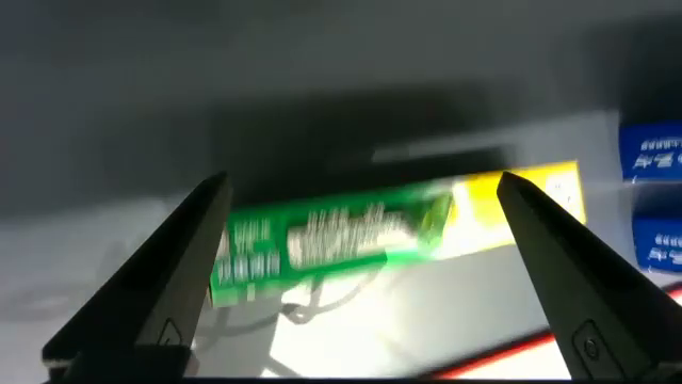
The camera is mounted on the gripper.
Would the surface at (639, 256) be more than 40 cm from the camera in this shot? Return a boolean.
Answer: false
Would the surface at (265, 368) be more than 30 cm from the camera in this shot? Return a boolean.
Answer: false
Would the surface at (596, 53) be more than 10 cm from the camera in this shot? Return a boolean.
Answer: true
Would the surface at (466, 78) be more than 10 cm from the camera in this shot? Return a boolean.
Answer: true
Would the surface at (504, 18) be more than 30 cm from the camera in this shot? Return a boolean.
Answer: false
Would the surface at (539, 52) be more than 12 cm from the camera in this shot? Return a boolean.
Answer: true
